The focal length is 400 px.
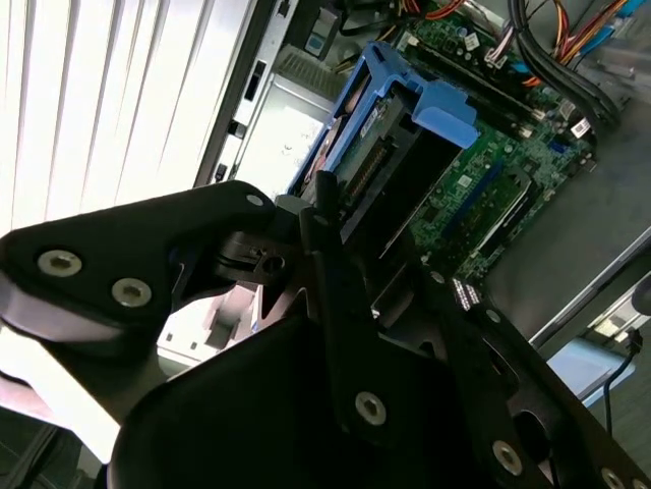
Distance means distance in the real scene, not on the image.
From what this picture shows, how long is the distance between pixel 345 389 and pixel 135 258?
46 mm

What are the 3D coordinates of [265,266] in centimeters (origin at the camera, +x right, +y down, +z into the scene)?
(-1.6, 0.7, 11.1)

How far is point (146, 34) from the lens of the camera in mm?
403

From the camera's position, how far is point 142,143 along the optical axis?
0.463 m

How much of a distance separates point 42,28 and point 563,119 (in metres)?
0.538

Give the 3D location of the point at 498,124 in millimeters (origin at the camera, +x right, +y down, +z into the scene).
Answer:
(181, -122, 416)

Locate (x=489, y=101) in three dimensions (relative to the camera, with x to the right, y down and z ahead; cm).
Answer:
(16.7, -14.2, 40.5)

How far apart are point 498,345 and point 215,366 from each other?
0.259ft

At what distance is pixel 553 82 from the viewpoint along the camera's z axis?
335 mm

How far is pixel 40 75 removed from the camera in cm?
42.6

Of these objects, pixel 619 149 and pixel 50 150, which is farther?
pixel 50 150

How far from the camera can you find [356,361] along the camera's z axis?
74mm

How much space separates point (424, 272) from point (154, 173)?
43.9cm

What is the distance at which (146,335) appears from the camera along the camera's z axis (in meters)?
0.069

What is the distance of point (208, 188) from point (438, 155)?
0.237 feet

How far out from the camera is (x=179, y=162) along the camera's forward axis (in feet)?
1.557

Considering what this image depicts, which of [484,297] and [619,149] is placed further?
[484,297]

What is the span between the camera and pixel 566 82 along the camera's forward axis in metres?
0.332

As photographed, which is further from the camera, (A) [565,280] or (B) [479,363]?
(A) [565,280]

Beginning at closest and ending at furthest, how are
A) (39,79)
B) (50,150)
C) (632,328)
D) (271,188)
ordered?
(271,188), (39,79), (50,150), (632,328)

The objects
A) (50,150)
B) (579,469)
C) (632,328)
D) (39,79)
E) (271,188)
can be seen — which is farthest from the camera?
(632,328)

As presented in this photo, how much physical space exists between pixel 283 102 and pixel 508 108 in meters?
0.253

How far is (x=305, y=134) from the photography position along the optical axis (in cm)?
29.1
